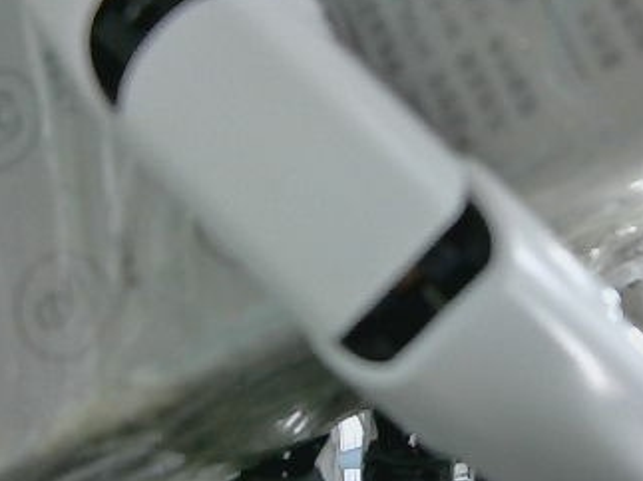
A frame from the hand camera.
- depth from camera for pixel (94, 378)
A) 0.026 m
B) 0.096 m
C) 0.187 m
D) 0.050 m
- B
- depth from camera for pixel (375, 52)
A) 0.175 m
B) 0.352 m
C) 0.087 m
- C
- depth from camera for pixel (564, 370)
A) 0.070 m
B) 0.115 m
C) 0.043 m
D) 0.187 m
- A
